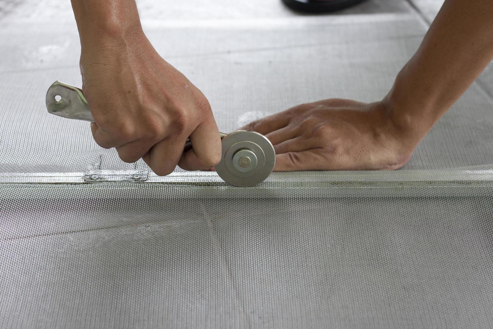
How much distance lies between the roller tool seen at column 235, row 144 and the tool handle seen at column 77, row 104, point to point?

5in.

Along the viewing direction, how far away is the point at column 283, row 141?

23in.

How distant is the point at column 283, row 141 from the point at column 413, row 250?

7in.

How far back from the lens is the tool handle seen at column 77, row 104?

18in.

